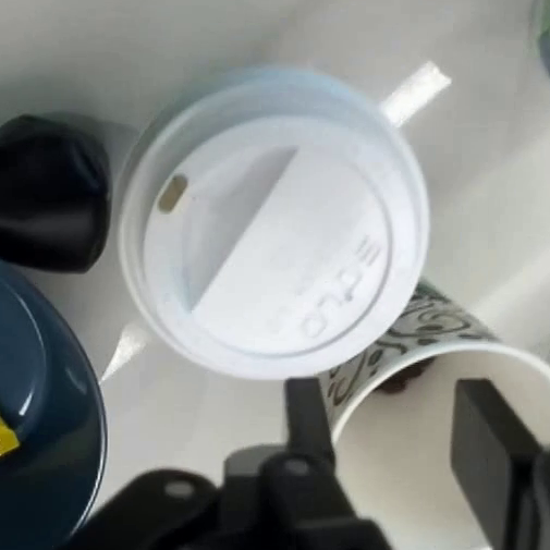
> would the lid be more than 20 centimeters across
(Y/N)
N
